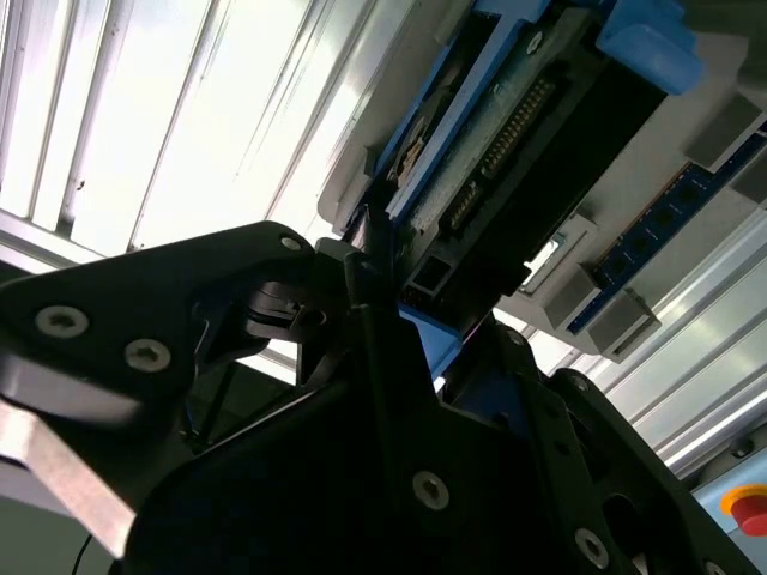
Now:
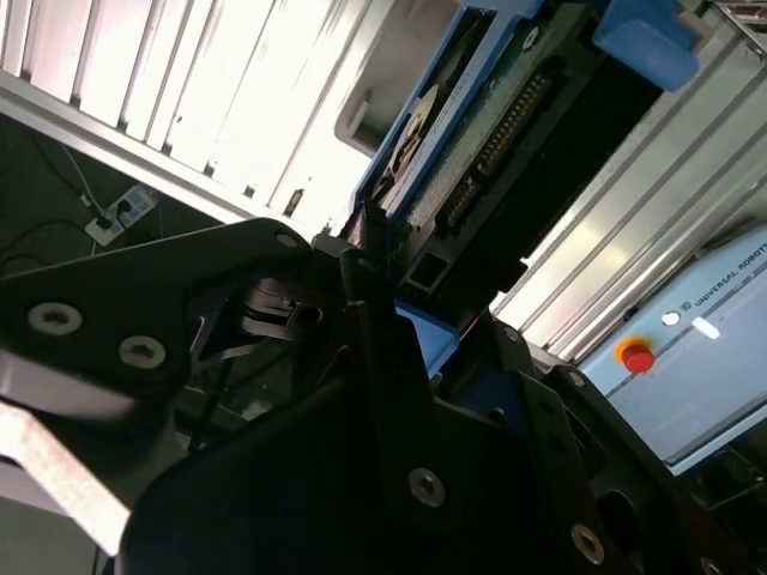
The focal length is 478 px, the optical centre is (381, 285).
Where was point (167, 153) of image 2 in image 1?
[65, 235]
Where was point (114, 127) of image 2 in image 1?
out of view
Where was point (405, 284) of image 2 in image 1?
moved
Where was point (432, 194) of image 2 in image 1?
moved
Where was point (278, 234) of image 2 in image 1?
on the gripper
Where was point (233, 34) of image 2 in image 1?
[149, 58]
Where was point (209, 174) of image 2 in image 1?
hidden
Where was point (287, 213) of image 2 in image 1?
hidden
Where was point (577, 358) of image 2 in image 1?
hidden
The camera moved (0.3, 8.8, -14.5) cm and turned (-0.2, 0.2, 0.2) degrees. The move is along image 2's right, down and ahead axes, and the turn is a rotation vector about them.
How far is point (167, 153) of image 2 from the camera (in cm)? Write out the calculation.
Match in image 1: (65, 235)
Lens distortion: small
Without the rotation = (65, 235) rotated by (0.2, -0.2, -0.2) degrees = (62, 234)
Shift in x = 62 - 167 = -105 px
Pixels from centre = 62 - 381 = -319 px
Depth = (focal length × move right - pixels from centre × move ahead) / shift = (478 × 0.3 - (-319) × (-14.5)) / (-105) = (143.4 - 4625.5) / (-105) = -4482.1 / (-105) = 42.7 cm
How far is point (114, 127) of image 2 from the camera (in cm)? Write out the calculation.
Match in image 1: out of view, so can't triangulate
Depth ≈ 41.3 cm
